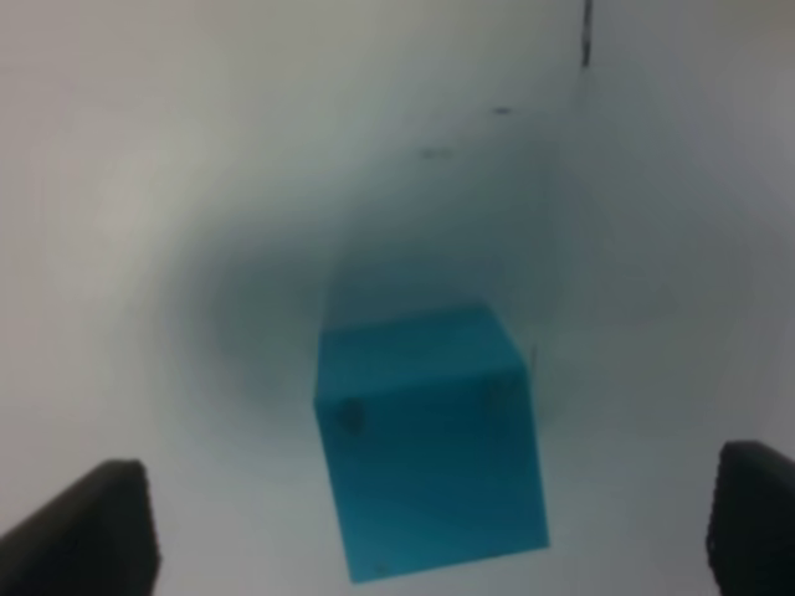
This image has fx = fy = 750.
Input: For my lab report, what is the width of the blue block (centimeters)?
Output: Best guess: 3.9 cm.
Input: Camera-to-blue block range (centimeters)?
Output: 13.8 cm.
